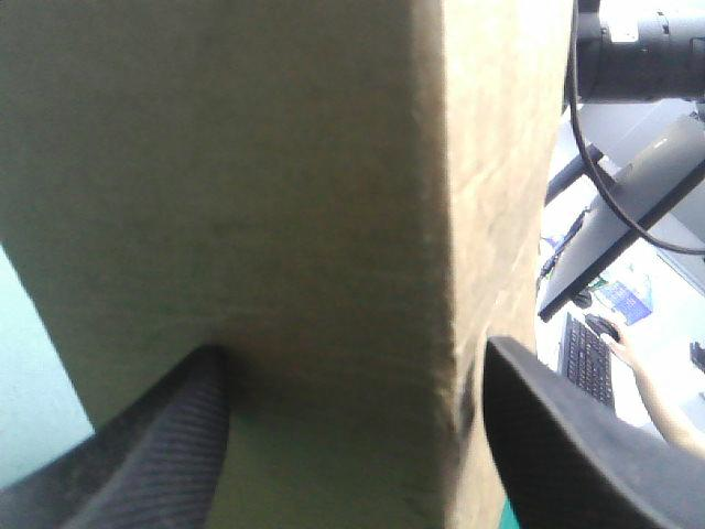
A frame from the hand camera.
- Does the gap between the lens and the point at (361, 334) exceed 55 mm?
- yes
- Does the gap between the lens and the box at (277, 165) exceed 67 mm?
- yes
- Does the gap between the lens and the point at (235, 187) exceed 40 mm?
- yes
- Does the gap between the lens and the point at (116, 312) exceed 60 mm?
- yes
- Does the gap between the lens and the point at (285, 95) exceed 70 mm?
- yes
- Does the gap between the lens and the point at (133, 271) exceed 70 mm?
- yes
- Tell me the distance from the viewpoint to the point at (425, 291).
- I'd say 93 mm.
